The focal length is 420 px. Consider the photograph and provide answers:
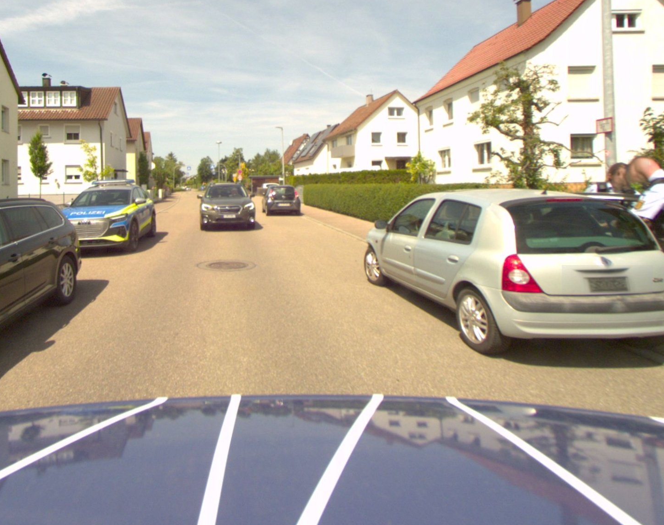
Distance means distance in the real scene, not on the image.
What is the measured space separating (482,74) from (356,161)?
2015cm

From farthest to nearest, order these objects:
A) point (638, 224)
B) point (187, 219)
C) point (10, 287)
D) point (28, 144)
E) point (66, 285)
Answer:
point (28, 144) > point (187, 219) > point (66, 285) > point (638, 224) > point (10, 287)

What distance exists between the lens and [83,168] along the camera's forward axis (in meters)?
22.9

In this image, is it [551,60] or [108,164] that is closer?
[551,60]

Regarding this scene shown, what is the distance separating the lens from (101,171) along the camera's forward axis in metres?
26.8

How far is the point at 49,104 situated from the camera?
2563 cm

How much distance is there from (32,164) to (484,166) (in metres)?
28.7

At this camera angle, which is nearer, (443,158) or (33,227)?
(33,227)

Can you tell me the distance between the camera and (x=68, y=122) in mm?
25472

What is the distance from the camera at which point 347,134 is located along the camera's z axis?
4277 cm

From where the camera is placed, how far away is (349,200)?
58.5 ft

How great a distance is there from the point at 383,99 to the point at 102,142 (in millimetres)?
27442

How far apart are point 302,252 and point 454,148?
1857 cm

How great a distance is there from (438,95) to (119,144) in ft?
80.4

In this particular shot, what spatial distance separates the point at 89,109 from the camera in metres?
26.6

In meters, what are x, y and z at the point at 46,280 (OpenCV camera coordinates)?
(-3.38, 0.27, 4.50)

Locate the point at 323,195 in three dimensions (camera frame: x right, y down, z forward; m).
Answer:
(-0.53, -3.51, 22.29)

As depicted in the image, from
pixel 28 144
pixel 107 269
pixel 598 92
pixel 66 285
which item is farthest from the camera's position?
pixel 28 144

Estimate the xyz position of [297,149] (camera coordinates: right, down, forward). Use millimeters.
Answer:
(-5738, -18759, 68660)

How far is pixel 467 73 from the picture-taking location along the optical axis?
995 inches

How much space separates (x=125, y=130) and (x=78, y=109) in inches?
298

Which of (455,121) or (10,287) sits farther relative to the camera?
(455,121)

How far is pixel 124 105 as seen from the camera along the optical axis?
104 feet
